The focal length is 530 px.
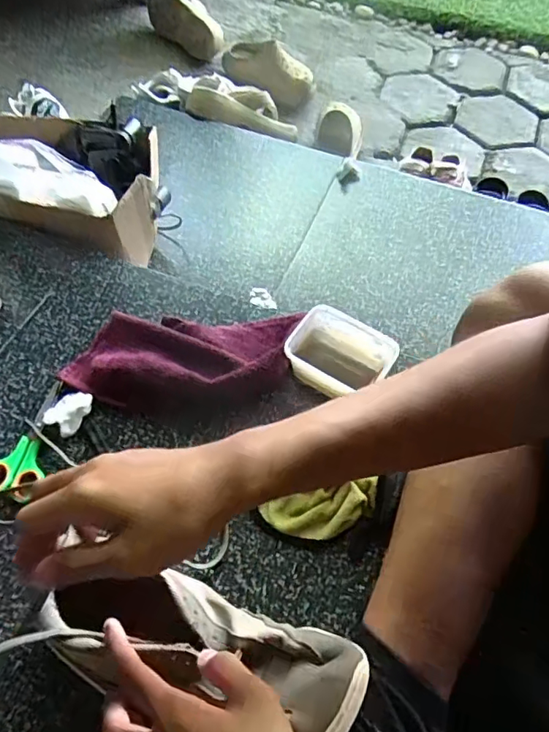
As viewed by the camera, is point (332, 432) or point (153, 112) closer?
point (332, 432)

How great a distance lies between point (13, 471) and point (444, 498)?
414mm

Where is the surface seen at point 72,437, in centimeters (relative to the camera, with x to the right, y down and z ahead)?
(-21.5, 7.6, 56.5)

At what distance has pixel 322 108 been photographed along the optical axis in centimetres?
128.1

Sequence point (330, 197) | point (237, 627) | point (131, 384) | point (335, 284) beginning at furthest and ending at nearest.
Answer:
point (330, 197), point (335, 284), point (131, 384), point (237, 627)

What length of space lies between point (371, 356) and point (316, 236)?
15.75 inches

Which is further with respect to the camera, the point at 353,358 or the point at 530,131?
the point at 530,131

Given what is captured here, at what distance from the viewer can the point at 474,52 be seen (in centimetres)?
148.6

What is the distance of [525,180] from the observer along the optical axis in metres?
1.217

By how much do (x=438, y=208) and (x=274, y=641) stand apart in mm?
814

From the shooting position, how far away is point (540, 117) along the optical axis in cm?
136.4

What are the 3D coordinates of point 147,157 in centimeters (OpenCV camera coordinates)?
(-18.5, -30.4, 77.1)

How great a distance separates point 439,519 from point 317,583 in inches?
5.58

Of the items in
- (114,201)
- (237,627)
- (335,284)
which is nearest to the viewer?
(237,627)

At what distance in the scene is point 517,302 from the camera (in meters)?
0.495

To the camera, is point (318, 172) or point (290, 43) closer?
point (318, 172)

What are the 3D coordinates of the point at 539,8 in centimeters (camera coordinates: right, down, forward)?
(74.8, -101.2, 149.3)

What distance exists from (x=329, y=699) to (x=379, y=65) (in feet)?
4.990

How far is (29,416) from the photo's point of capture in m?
0.580

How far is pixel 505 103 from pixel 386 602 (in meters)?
1.392

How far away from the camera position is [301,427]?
1.076 ft

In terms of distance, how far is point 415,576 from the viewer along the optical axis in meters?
0.414

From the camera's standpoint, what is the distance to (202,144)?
3.431 ft
